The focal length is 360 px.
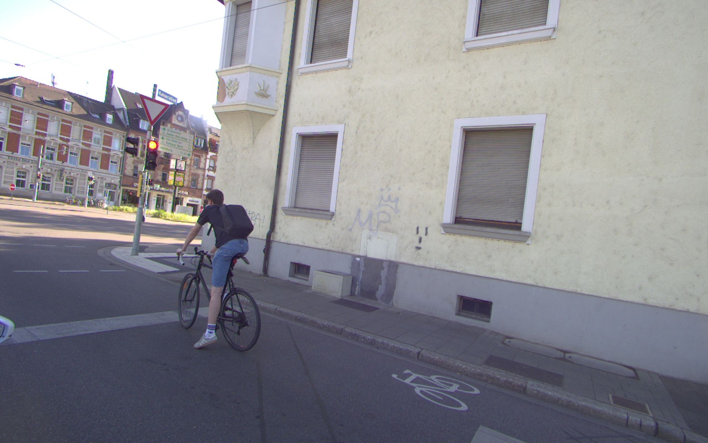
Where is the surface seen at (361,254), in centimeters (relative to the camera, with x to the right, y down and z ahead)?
(13, 47, 774)

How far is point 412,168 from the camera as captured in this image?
23.6 feet

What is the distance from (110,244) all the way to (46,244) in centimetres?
207

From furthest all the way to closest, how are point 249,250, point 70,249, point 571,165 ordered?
point 70,249 > point 571,165 > point 249,250

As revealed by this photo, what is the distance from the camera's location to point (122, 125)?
54644 millimetres

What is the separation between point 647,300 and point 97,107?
67.4m

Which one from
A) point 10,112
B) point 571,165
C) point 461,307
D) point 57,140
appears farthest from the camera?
point 57,140

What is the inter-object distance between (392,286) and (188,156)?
25.2ft

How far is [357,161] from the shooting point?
7902 millimetres

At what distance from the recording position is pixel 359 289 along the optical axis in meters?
7.64

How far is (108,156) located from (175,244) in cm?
4944

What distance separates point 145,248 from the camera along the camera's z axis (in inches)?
465

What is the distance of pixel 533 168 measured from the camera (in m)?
6.09

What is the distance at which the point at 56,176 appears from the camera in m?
47.8

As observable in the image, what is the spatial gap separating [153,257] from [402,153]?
7.55 m

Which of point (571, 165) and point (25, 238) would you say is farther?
point (25, 238)

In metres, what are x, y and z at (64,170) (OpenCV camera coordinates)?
(-38.66, -7.78, 48.38)

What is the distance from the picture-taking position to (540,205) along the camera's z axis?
603cm

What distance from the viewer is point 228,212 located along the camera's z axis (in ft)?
13.5

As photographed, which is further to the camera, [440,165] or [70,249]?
[70,249]

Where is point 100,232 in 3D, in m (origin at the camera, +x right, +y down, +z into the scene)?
(-10.71, 0.05, 15.27)

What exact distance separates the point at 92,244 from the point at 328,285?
28.5ft

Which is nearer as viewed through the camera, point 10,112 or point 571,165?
point 571,165
